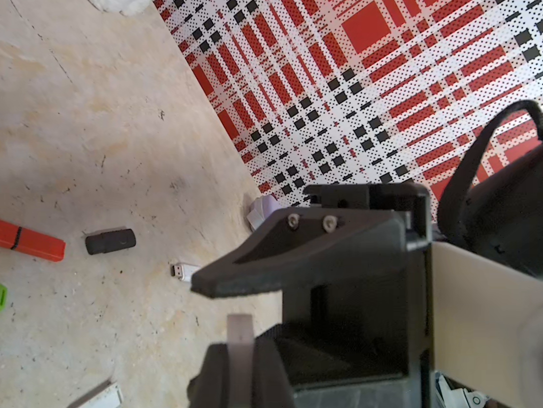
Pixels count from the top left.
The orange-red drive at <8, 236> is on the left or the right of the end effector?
left
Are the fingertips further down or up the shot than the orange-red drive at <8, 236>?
down
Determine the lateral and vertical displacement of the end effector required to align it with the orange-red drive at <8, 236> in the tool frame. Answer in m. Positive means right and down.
(-0.177, 0.072)
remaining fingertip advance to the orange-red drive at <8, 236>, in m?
0.147
